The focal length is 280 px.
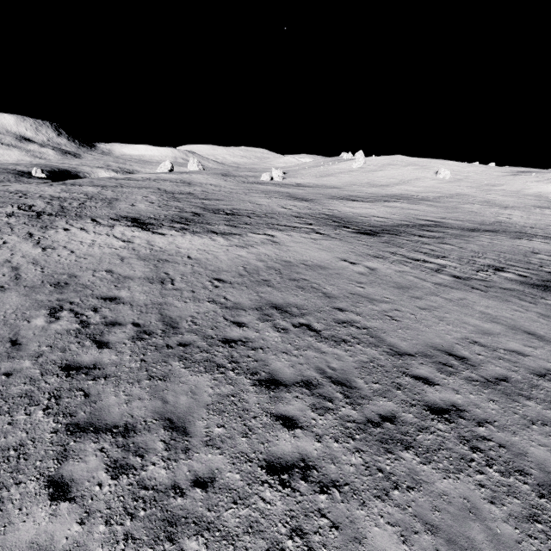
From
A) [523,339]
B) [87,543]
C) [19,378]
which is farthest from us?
[523,339]

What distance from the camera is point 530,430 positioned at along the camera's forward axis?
20.5ft

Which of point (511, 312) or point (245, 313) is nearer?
point (245, 313)

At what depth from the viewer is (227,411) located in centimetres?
619

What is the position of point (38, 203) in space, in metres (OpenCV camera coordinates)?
(-23.86, -7.23, 27.72)

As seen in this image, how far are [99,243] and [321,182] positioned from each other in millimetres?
62553

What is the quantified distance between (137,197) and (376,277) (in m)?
34.3

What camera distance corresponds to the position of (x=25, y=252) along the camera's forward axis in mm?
14836

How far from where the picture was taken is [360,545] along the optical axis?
412cm

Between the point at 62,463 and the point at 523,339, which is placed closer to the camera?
the point at 62,463

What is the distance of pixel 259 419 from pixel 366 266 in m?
12.3

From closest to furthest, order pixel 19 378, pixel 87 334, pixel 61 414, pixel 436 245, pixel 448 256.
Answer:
pixel 61 414 < pixel 19 378 < pixel 87 334 < pixel 448 256 < pixel 436 245

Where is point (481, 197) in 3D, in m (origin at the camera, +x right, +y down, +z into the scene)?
(39.25, -14.83, 52.44)

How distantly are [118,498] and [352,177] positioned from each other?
260 feet

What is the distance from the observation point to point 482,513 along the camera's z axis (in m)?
4.62

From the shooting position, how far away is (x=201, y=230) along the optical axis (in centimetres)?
2212

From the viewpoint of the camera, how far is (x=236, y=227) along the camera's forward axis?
23812 millimetres

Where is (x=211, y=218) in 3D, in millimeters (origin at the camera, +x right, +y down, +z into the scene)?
(-6304, -5627, 27078)

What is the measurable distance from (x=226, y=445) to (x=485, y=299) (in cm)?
1331

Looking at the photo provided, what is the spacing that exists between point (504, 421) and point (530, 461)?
37.8 inches

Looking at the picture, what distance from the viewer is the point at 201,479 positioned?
484cm

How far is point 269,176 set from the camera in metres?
73.9

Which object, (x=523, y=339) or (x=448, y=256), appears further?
(x=448, y=256)
